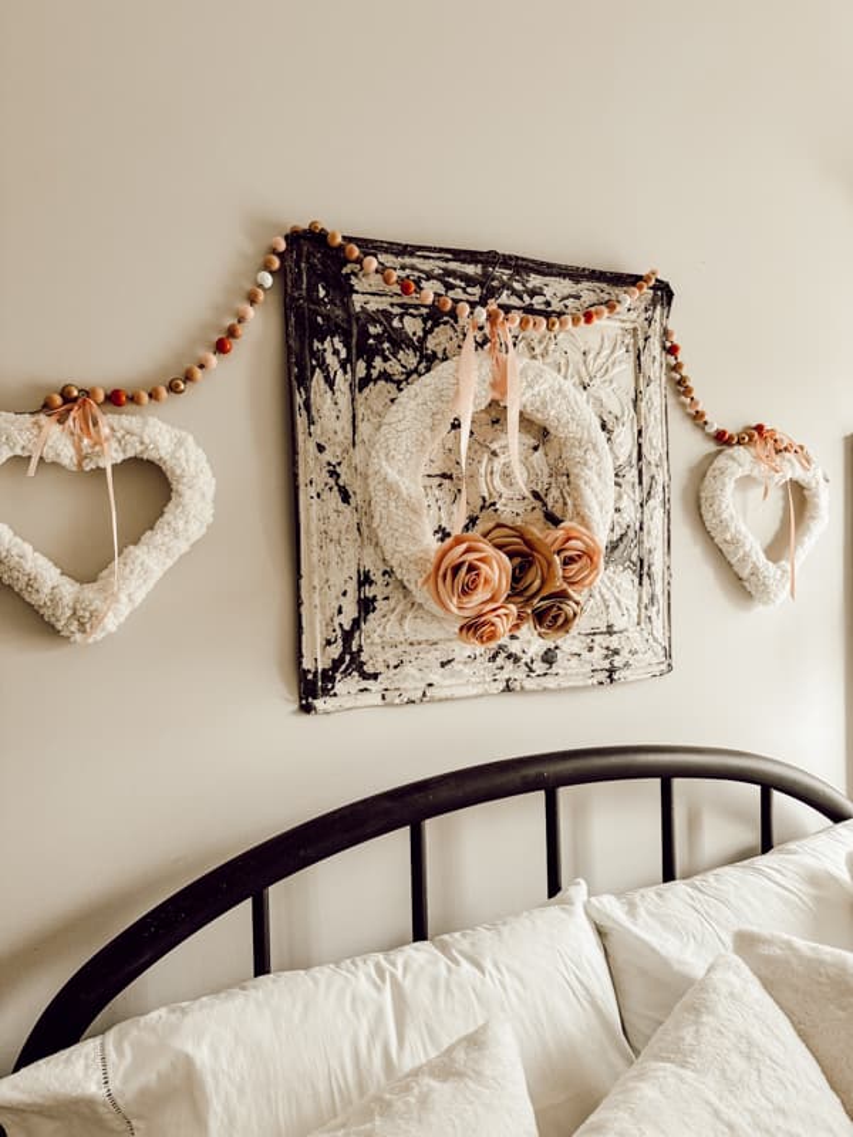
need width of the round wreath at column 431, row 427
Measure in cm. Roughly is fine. 36 centimetres.
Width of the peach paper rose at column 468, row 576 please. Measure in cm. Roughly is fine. 11 centimetres.
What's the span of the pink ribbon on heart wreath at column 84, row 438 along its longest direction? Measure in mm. 263 millimetres.
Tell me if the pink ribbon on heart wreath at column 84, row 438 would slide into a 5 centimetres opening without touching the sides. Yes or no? No.
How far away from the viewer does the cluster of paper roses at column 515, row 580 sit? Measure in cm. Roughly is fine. 153 centimetres.
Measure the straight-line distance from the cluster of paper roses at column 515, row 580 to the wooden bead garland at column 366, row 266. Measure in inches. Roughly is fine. 19 inches.
